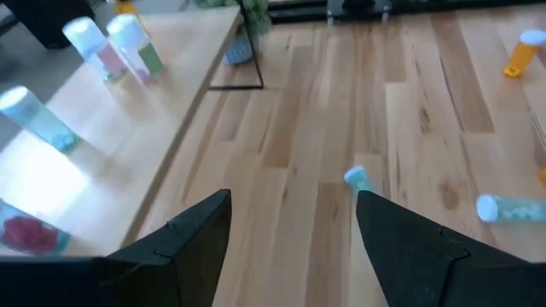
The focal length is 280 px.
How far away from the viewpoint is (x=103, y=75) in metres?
0.329

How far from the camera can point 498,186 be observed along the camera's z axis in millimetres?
313

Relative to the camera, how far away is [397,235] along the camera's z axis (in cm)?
7.9

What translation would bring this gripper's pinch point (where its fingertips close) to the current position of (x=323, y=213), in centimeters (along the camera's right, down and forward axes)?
(4.9, 5.1, 22.5)

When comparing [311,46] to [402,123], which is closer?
[402,123]

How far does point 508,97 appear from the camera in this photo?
15.05 inches

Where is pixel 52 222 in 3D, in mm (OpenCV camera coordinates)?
(-178, 53, 219)

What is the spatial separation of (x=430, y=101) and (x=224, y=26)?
310 millimetres

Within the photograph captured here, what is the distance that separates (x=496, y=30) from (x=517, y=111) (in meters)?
0.194

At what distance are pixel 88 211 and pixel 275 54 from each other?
0.438 metres

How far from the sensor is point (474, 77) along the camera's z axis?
1.365 feet

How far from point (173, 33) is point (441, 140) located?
38.2 centimetres

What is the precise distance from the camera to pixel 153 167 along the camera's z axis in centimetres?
23.3

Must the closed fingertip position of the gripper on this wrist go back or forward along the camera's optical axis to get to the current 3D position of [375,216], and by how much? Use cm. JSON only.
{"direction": "back", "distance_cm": 1.8}

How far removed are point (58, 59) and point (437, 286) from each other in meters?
3.318

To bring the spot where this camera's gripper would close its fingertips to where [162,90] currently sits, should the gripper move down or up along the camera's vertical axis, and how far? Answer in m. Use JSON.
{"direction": "up", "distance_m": 0.089}

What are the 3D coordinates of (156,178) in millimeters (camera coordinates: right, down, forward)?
(-98, 19, 229)

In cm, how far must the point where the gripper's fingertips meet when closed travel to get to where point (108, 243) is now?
16.4

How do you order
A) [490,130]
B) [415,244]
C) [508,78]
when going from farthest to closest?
1. [508,78]
2. [490,130]
3. [415,244]

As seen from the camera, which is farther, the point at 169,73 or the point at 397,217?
the point at 169,73

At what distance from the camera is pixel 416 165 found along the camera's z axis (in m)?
0.349

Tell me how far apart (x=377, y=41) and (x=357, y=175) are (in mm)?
311

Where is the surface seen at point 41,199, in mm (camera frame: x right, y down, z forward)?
(-201, 37, 235)

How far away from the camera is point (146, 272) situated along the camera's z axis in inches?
1.76

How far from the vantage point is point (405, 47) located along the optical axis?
487 mm

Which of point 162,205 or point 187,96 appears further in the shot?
point 162,205

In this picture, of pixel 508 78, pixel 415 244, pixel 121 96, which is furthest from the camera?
pixel 508 78
